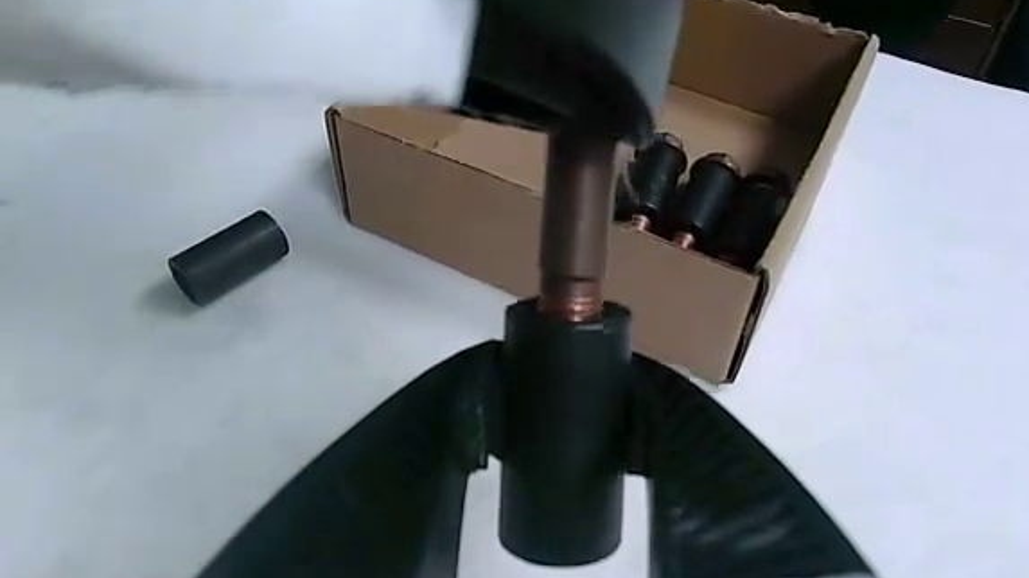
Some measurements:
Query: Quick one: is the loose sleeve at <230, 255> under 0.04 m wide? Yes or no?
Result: Yes.
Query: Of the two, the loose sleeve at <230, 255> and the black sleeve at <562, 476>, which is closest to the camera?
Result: The black sleeve.
